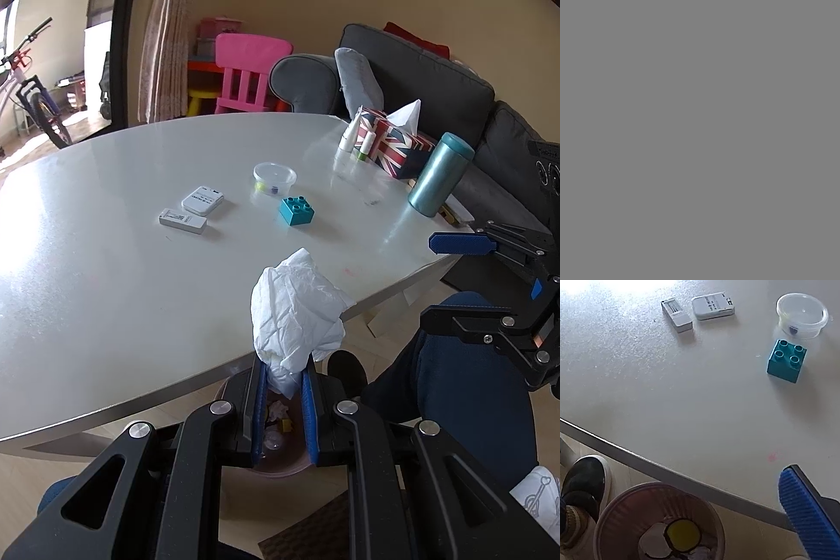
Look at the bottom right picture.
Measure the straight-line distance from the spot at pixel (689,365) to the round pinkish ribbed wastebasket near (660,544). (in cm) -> 45.7 cm
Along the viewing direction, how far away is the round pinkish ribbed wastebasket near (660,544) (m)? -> 0.592 m
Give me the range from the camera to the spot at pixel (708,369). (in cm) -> 28.2 cm
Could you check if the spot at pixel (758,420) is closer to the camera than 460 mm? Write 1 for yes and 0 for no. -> 1
